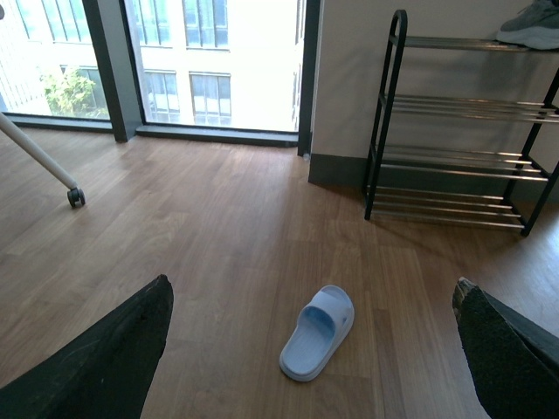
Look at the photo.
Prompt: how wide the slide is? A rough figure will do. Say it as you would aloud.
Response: nine centimetres

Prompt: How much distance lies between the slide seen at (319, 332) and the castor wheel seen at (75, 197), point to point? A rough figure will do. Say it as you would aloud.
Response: eighty-eight centimetres

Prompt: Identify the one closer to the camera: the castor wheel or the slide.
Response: the slide

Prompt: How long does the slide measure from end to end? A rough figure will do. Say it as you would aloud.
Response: twenty centimetres

